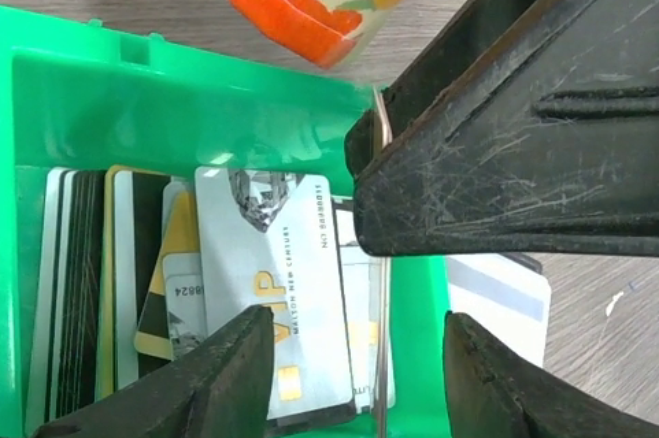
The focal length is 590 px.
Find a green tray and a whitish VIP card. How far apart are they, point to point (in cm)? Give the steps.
Green tray: pixel (81, 96), depth ≈ 14.2 cm
Whitish VIP card: pixel (266, 210), depth ≈ 20.8 cm
Gap in the image plane ≈ 4.1 cm
Depth gap = 20.8 - 14.2 = 6.6 cm
Distance = √(gap in the image plane² + depth gap²) = √(4.1² + 6.6²) = 7.8 cm
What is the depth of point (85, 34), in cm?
13.0
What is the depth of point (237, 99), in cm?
15.6
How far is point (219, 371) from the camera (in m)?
0.10
